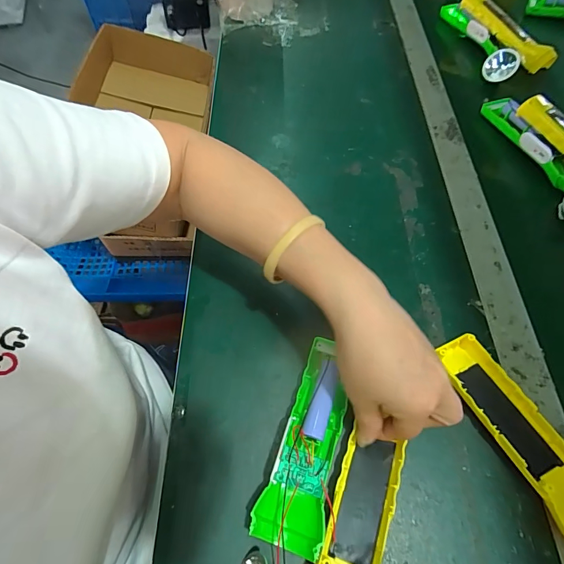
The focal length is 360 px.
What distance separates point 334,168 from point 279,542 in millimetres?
394

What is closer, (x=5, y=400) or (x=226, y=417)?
(x=5, y=400)

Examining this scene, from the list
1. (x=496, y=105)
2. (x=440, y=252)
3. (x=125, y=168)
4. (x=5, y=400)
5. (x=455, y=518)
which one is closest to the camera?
(x=5, y=400)

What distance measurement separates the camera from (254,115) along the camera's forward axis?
521 millimetres

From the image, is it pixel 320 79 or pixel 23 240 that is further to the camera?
pixel 320 79

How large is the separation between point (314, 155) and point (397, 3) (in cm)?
41.3

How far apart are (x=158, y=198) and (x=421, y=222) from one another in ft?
0.969

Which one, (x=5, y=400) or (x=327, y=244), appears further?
(x=327, y=244)

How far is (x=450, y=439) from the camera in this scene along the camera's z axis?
309 millimetres

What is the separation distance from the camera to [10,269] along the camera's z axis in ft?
0.601

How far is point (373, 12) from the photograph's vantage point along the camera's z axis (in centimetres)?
64.1

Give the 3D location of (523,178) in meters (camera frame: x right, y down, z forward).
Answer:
(0.310, -0.132, 0.487)

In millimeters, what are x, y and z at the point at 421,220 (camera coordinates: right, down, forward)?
(159, -71, 428)

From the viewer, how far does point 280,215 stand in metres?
0.269

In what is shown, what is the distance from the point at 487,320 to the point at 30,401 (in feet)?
1.246

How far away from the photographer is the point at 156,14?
98.5 cm

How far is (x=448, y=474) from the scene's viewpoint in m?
0.298

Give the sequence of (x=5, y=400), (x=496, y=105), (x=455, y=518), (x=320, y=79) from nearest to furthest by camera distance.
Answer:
1. (x=5, y=400)
2. (x=455, y=518)
3. (x=496, y=105)
4. (x=320, y=79)

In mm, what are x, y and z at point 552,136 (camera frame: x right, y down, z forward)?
(318, -171, 450)

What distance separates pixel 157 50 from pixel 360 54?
15.85 inches

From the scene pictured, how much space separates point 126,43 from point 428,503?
874 mm

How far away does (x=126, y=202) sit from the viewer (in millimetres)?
249

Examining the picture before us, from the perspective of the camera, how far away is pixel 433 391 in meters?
0.239
